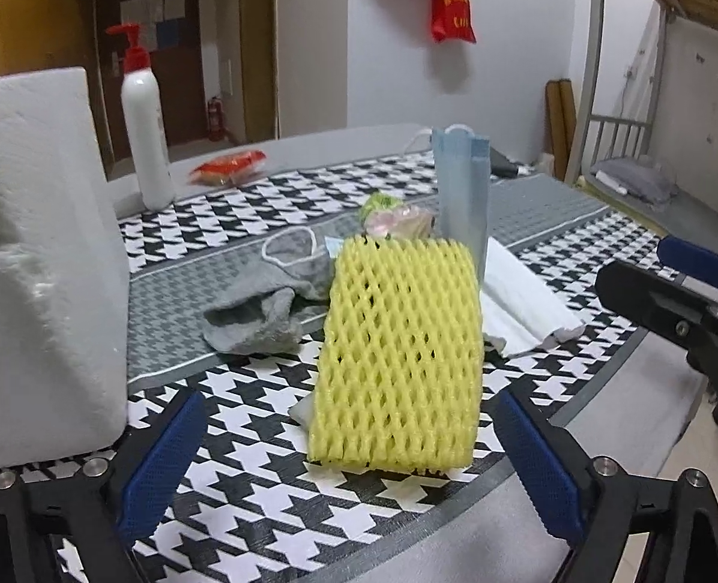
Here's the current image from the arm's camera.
Estimate how far from the lens the houndstooth tablecloth at (x=251, y=503) is. I need it in mm.
Estimated at 129 mm.
distance camera the spot at (x=388, y=298)
I need it in mm.
169 mm.
From where this photo was taken, how far away is the upright blue face mask at (x=461, y=191), in mm?
Roughly 192 mm.
Which one is closer to the lens, the spot at (x=86, y=287) or the red packet at (x=227, y=164), in this image?
It looks like the spot at (x=86, y=287) is nearer.
Which of the spot at (x=560, y=280) and the spot at (x=424, y=21) is the camera farther from?
I'd go with the spot at (x=424, y=21).
What depth does the camera see the spot at (x=129, y=375) at, in mm?
The depth is 175 mm.
